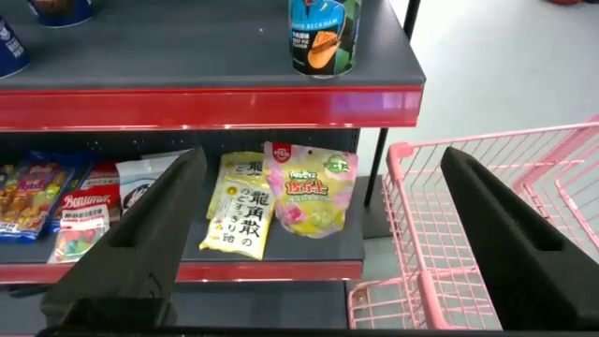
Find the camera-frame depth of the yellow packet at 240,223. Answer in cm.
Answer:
63.7
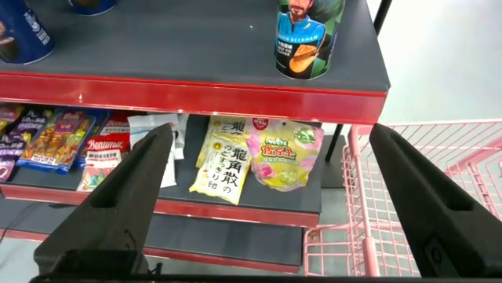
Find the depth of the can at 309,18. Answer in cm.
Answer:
22.3
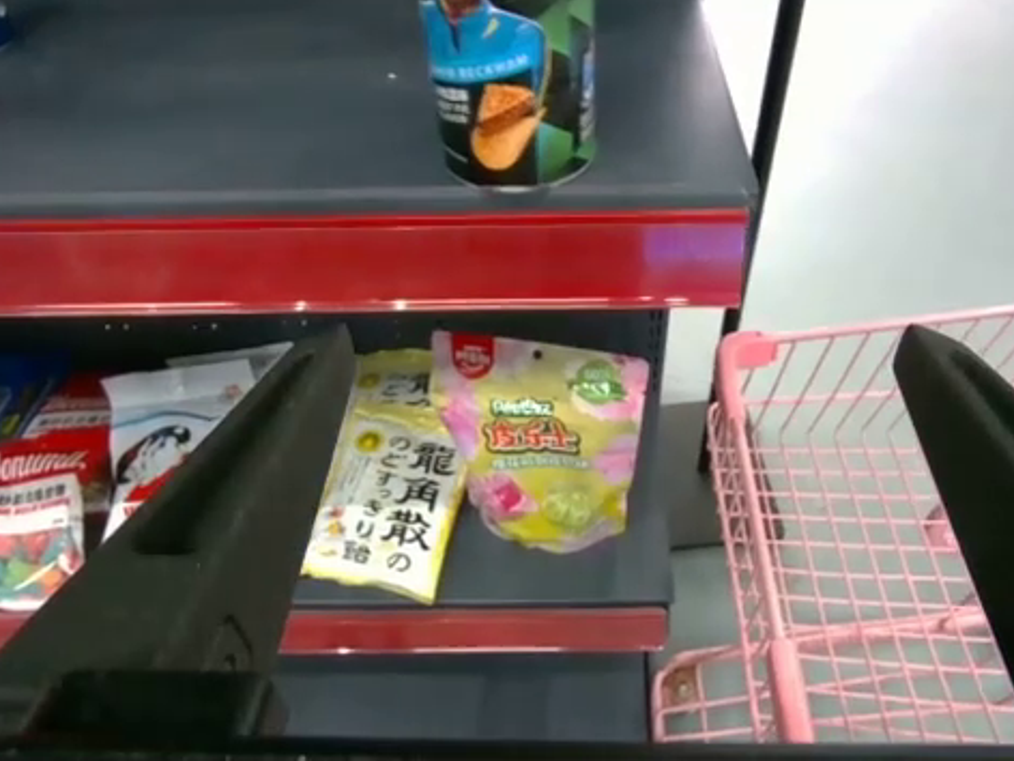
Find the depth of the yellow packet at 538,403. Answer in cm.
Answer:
53.7
